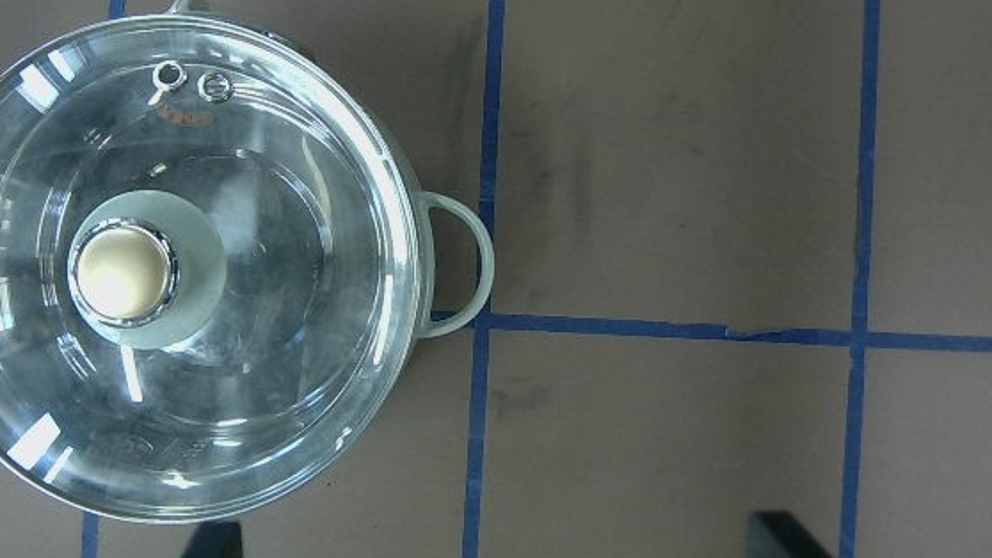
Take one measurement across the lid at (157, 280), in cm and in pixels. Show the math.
Physical size ≈ 24.0 cm
Endpoints: (9, 465), (324, 75)
Apparent size = √((324 − 9)² + (465 − 75)²) = 501 px
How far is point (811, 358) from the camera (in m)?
0.519
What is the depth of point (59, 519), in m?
0.528
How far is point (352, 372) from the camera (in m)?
0.400
